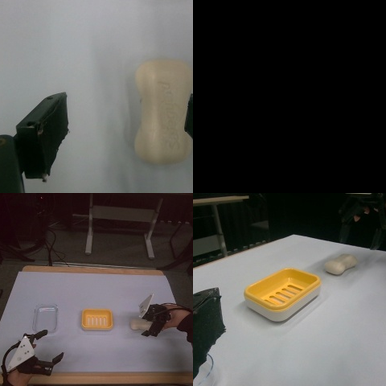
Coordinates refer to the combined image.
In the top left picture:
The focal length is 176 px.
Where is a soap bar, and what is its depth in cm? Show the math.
Location: (164, 110)
Endpoints: (163, 163), (164, 59)
Size in pixels = sqrt((164 - 163)^2 + (163 - 59)^2) = 104 px
True size: about 9.2 cm
Distance = focal length * true size / size in pixels = 176 * 9.2 / 104 = 15.6 cm
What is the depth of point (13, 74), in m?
0.172
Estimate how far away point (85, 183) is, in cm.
18.0
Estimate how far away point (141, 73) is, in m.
0.153
